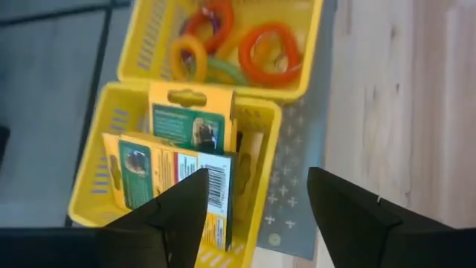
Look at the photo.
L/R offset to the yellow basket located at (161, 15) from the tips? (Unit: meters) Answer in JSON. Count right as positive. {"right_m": -0.082}
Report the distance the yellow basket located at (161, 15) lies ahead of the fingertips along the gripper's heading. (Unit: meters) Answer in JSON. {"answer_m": 0.146}
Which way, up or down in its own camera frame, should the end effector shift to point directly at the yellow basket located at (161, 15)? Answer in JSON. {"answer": "up"}
